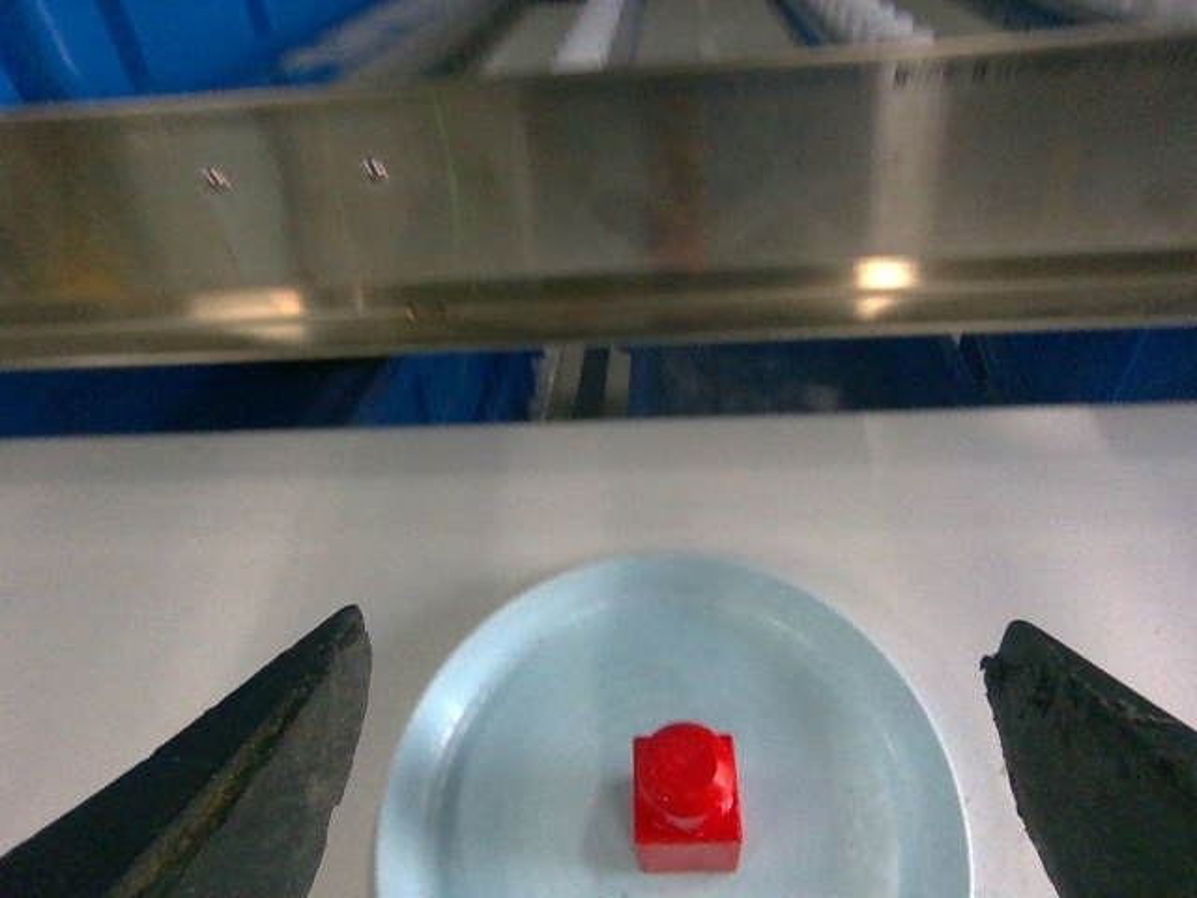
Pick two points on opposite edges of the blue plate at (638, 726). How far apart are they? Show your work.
Real size ≈ 17.4 cm
Edge pixels: (408, 726), (932, 726)
Size in pixels = 932 - 408 = 524 px
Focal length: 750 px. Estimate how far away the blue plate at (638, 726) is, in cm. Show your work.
Depth = focal length * real size / size in pixels = 750 * 17.4 / 524 = 24.9 cm
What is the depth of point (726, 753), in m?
0.208
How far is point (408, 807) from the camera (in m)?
0.241
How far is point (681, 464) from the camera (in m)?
0.346
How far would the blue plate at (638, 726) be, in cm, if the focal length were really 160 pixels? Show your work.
Depth = focal length * real size / size in pixels = 160 * 17.4 / 524 = 5.3 cm
